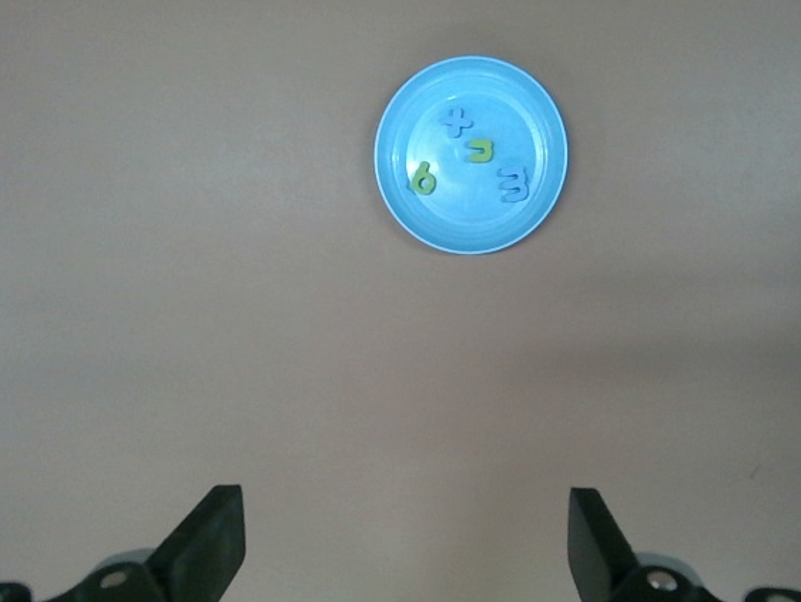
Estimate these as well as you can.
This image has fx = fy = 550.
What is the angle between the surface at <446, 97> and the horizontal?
10 deg

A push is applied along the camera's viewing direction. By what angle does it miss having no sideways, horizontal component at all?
11 deg

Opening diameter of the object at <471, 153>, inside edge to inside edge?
19 centimetres

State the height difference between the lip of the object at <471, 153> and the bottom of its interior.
2 centimetres

